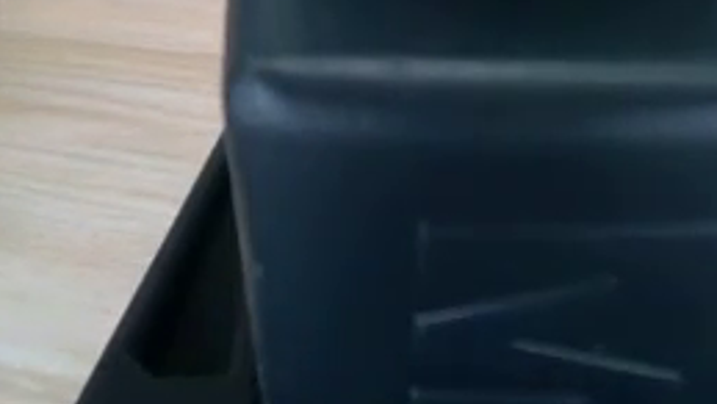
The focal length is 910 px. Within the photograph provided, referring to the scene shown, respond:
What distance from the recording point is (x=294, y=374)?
62 mm

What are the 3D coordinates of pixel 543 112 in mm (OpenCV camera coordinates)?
(10, -5, 48)

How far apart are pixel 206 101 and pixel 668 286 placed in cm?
28.9

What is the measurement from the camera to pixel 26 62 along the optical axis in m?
0.368

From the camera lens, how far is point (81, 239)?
281 millimetres

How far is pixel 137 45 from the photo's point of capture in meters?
0.366

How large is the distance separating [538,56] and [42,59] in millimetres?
352

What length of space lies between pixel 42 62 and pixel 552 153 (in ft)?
1.149

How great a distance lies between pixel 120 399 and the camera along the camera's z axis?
0.079 metres

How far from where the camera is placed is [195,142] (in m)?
0.312

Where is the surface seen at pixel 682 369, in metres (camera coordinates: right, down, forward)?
(0.022, 0.011, 0.061)

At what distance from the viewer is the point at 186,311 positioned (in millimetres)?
87

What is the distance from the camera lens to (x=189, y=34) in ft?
1.214

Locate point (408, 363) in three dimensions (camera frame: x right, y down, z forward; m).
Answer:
(0.003, 0.011, 0.061)

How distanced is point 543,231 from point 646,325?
0.43 inches

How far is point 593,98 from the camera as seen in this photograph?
1.87 inches

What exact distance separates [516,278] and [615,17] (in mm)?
16
